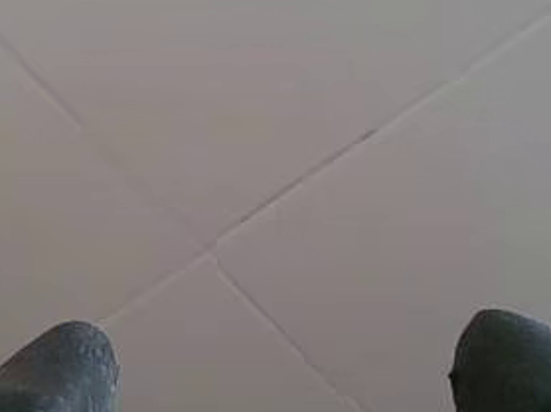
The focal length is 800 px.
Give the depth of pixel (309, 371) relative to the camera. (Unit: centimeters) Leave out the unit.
52
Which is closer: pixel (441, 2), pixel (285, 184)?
pixel (441, 2)
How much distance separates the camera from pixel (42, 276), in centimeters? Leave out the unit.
56
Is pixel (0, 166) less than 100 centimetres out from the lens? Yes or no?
yes
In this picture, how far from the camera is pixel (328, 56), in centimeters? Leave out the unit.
40
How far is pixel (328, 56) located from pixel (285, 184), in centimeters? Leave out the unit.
8
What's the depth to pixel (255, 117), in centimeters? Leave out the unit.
44
